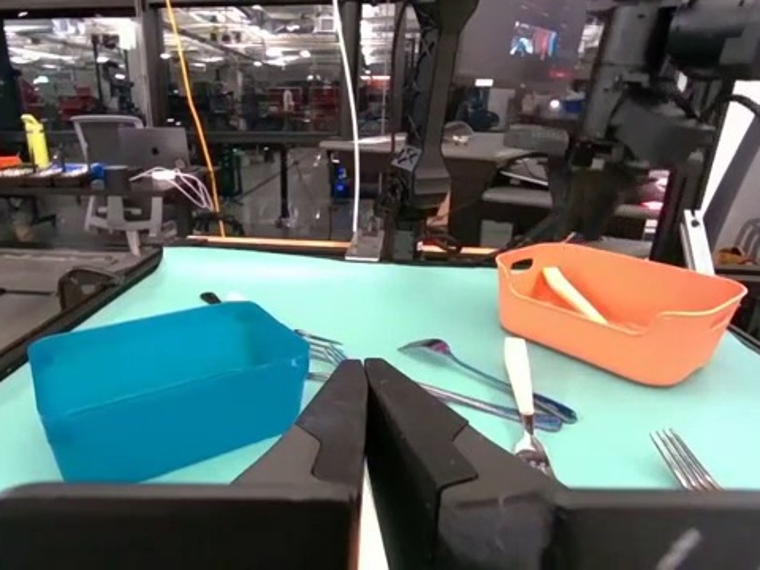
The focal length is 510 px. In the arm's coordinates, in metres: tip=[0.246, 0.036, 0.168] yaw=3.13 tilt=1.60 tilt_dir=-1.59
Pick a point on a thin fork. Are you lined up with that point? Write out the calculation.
Thin fork: pixel (689, 477)
Where the gripper would land if lowered straight down: below the picture
Offset right in the picture ≈ 0.245 m
Offset up in the picture ≈ 0.184 m
Picture right, in the arm's axes = (cos(yaw), sin(yaw)) = (cos(3.13), sin(3.13)) = (-1.000, 0.012)
Picture up, in the arm's axes = (-sin(yaw), cos(yaw)) = (-0.012, -1.000)
Move = offset right * picture right + offset up * picture up = 0.245 * (-1.000, 0.012) + 0.184 * (-0.012, -1.000) = (-0.247, -0.181) m
New position = tip + move = (0.246, 0.036) + (-0.247, -0.181) = (-0.001, -0.145) m
Distance to move = sqrt((-0.247)^2 + (-0.181)^2) = 0.306 m
Lined up (within 0.02 m)? 0.306 >= 0.02, so no
